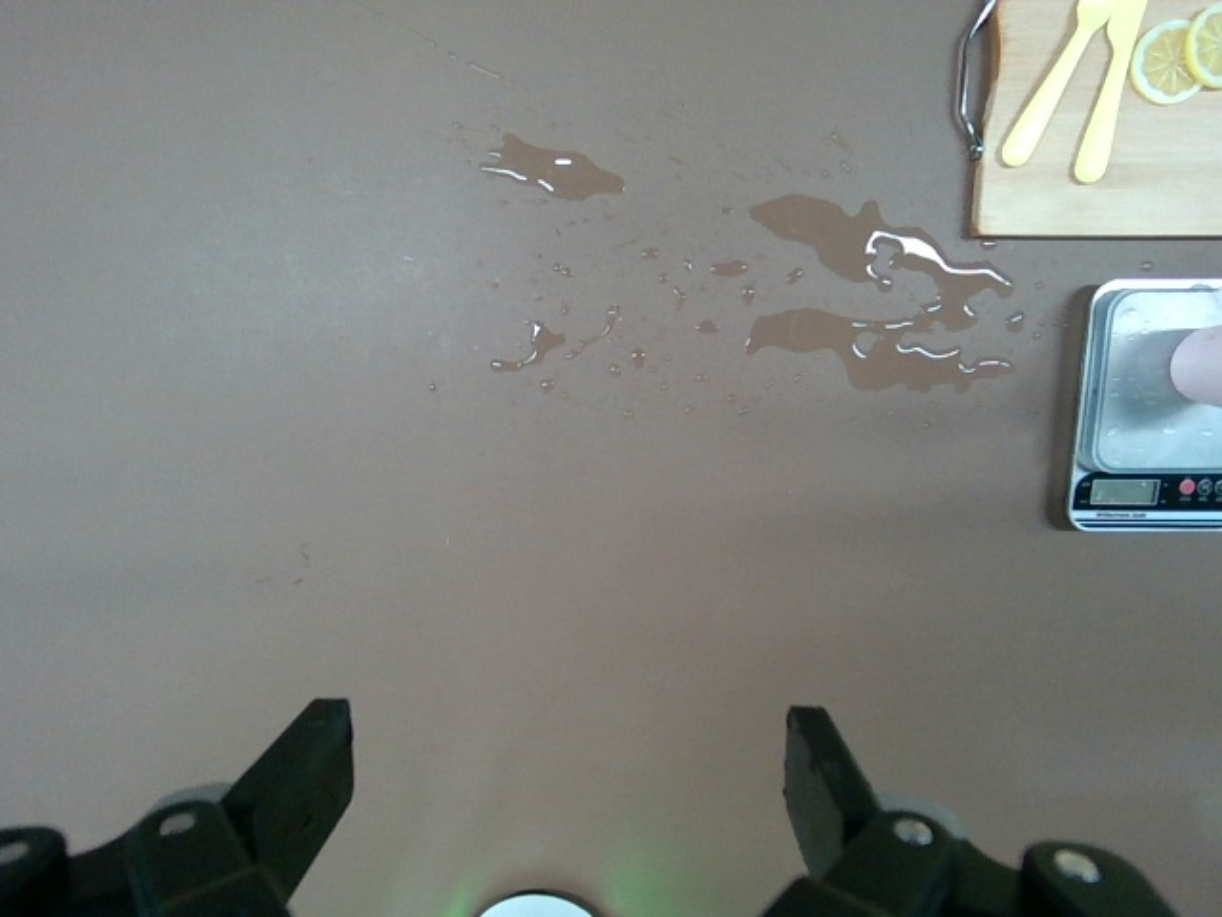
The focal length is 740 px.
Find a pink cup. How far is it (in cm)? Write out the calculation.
Position in the image: (1194, 373)
Edges: (1196, 331), (1196, 400)
Apparent span = 400 - 331 = 69 px
Physical span: about 5.3 cm
Distance = focal length * physical span / apparent span = 740 * 5.3 / 69 = 56.8 cm
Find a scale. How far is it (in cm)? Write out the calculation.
Position in the image: (1148, 444)
Edges: (1144, 281), (1144, 530)
Apparent span = 530 - 281 = 249 px
Physical span: about 20.2 cm
Distance = focal length * physical span / apparent span = 740 * 20.2 / 249 = 60.0 cm
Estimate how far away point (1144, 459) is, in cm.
58.0
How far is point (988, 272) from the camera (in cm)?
59.0
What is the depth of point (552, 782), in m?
0.685
